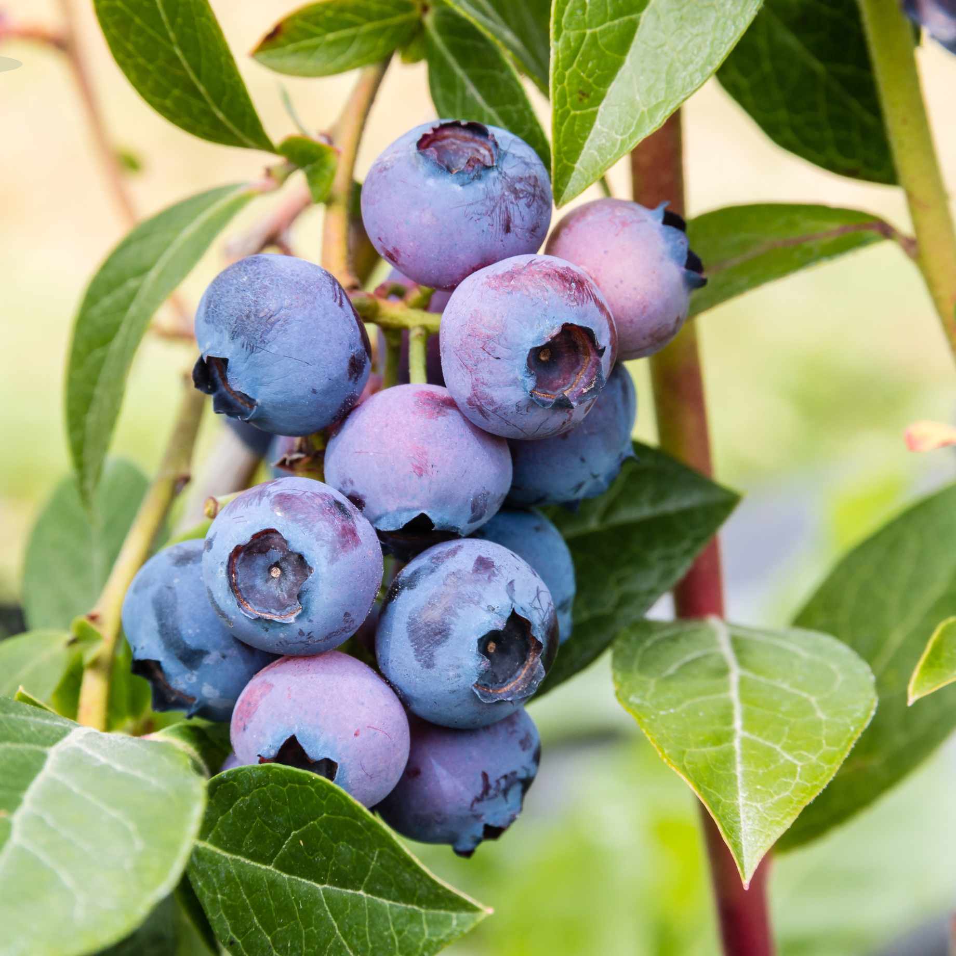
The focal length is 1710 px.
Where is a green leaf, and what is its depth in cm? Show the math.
Position in the image: (132, 315)
Opposite edges: (80, 492), (218, 188)
Apparent size = √((218 - 80)² + (492 - 188)²) = 334 px
Real size ≈ 3.5 cm
Distance from the camera = focal length × real size / apparent size = 1710 × 3.5 / 334 = 17.9 cm
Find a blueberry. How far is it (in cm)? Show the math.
Position in the image: (455, 200)
Opposite edges: (363, 219), (549, 183)
Apparent size = √((549 - 363)² + (219 - 183)²) = 189 px
Real size ≈ 1.5 cm
Distance from the camera = focal length × real size / apparent size = 1710 × 1.5 / 189 = 13.6 cm
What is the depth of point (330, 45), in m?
0.164
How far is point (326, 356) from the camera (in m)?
0.135
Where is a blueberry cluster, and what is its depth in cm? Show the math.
Position in the image: (416, 483)
Opposite edges: (313, 770), (536, 156)
Apparent size = √((536 - 313)² + (770 - 156)²) = 653 px
Real size ≈ 5.2 cm
Distance from the camera = focal length × real size / apparent size = 1710 × 5.2 / 653 = 13.6 cm
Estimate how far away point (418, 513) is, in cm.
13.6
